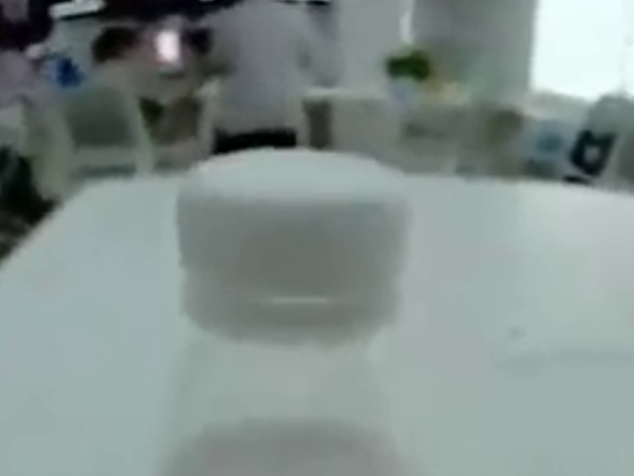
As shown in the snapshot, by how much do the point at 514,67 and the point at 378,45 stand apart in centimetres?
142.8

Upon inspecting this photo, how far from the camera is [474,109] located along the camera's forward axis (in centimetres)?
292.9

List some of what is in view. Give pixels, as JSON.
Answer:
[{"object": "small clear bottle", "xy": [292, 457]}]

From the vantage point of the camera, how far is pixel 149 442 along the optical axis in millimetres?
255

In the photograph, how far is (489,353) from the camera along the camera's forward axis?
355 millimetres

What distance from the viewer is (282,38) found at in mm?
2279

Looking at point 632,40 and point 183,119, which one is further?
point 632,40

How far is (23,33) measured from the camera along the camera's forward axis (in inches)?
105.56

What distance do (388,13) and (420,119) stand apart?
2.84 meters

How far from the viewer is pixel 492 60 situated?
4.69 meters

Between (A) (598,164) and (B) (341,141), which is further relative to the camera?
(B) (341,141)

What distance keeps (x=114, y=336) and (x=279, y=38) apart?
2155 mm

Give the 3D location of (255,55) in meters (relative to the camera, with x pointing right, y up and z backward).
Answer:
(-0.264, 0.836, -2.274)

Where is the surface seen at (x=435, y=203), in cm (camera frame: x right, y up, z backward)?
(16.8, 5.3, -74.0)

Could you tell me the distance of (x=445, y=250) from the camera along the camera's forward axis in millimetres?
552

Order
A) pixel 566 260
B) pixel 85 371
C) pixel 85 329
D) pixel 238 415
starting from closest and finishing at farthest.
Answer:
pixel 238 415
pixel 85 371
pixel 85 329
pixel 566 260

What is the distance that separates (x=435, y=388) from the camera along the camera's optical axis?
31.3 centimetres

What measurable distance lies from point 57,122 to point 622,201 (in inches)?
84.04
